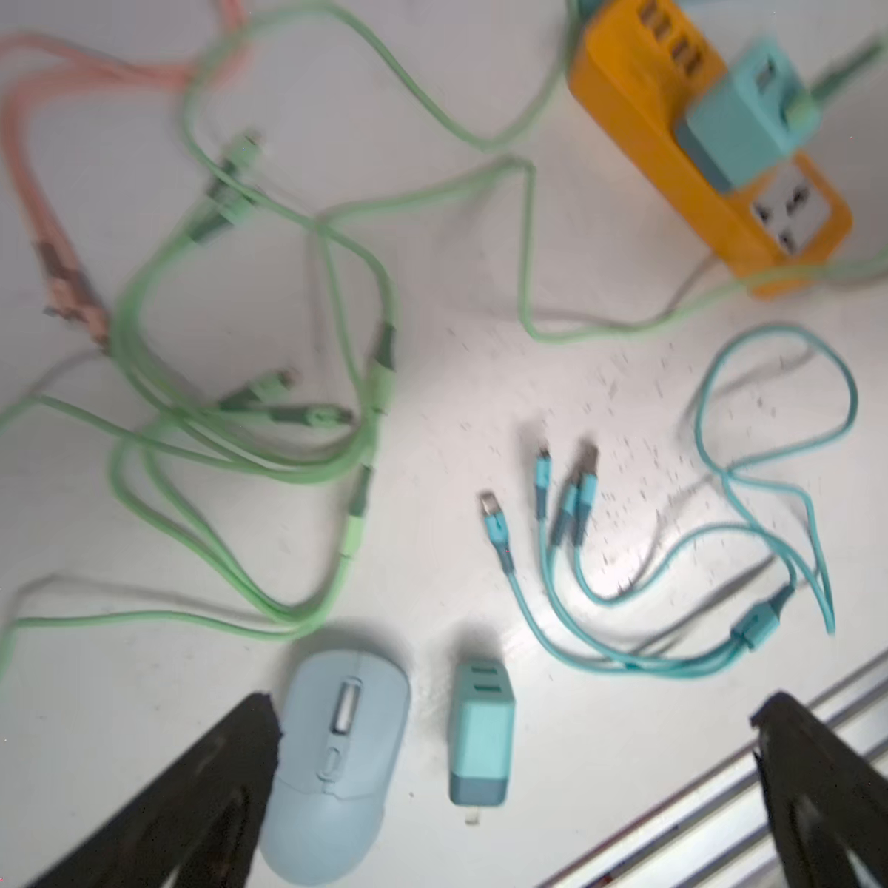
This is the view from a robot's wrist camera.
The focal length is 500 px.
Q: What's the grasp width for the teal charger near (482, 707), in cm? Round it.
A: 3 cm
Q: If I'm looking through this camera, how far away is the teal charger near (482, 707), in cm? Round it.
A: I'd estimate 22 cm.
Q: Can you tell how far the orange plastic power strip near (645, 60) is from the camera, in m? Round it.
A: The camera is 0.24 m from the orange plastic power strip near (645, 60).
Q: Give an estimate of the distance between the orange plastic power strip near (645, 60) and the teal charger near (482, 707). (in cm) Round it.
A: ~30 cm
